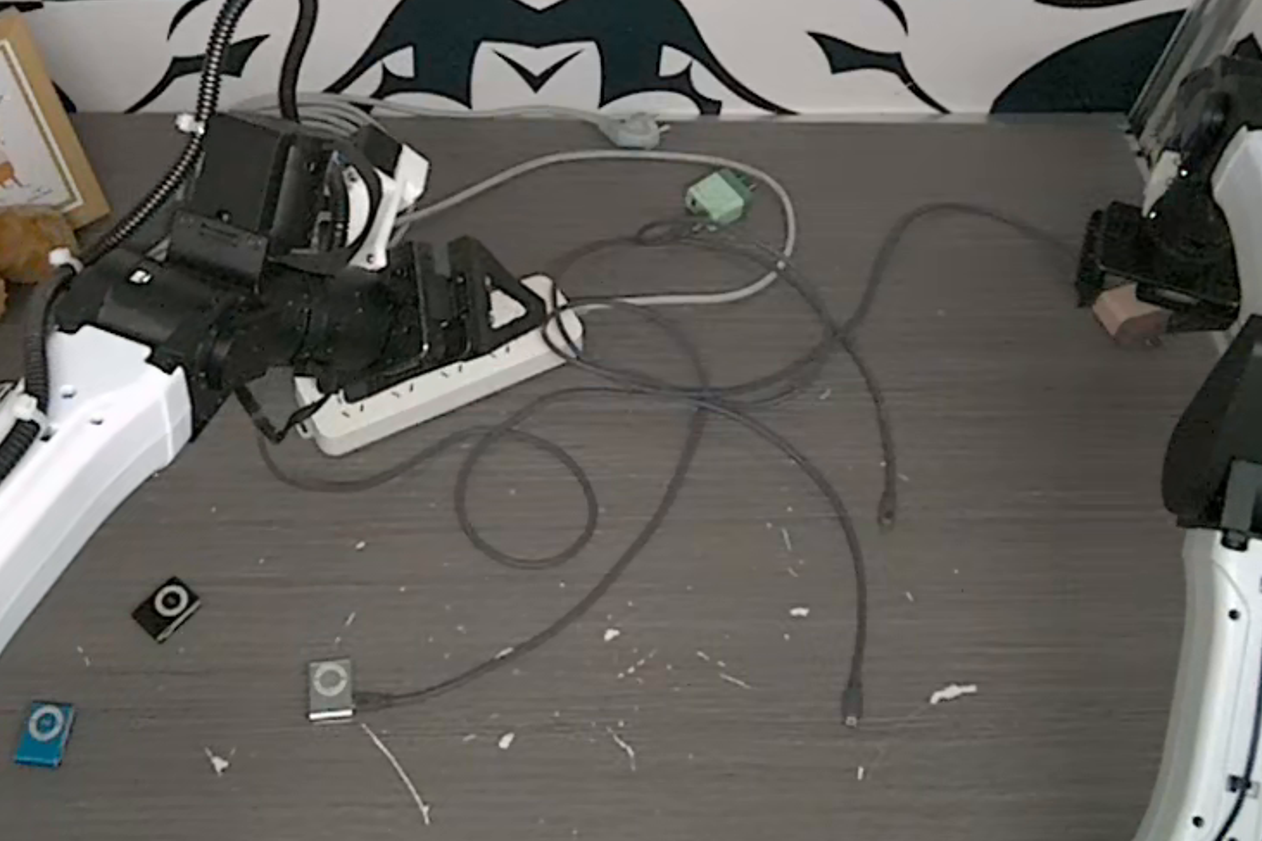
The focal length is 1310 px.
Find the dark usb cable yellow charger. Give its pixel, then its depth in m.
(713, 399), 1.030 m
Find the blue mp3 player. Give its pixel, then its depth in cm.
(45, 729), 86.5 cm
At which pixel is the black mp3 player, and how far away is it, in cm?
(170, 605), 92.1 cm
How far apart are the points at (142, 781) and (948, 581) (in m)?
0.579
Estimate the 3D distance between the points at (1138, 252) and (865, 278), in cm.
21.9
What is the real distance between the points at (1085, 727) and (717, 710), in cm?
24.4
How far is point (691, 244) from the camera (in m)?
1.137
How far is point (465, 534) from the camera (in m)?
0.973
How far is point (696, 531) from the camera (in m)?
0.974
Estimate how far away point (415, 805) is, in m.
0.847
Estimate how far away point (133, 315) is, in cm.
57.3
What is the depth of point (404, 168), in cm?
75.8
